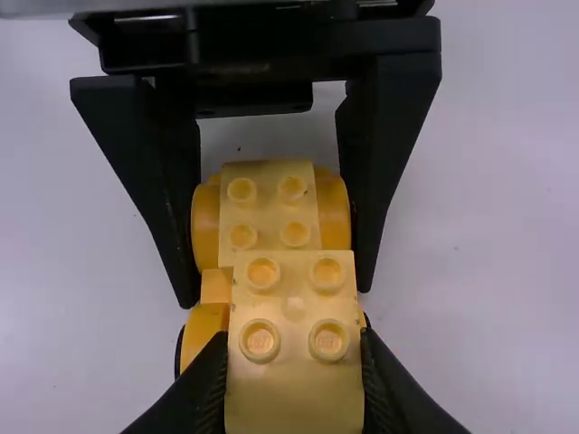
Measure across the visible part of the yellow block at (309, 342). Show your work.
Actual size: about 3.2 cm
Edges: (228, 342), (359, 342)
Size in pixels = 359 - 228 = 131 px
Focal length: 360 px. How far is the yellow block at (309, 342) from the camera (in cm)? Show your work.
Depth = focal length * actual size / size in pixels = 360 * 3.2 / 131 = 8.8 cm
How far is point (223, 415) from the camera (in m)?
0.079
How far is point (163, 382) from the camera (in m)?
0.128
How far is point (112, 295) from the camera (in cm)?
14.3
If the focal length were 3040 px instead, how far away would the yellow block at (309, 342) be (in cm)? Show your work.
Depth = focal length * actual size / size in pixels = 3040 * 3.2 / 131 = 74.3 cm
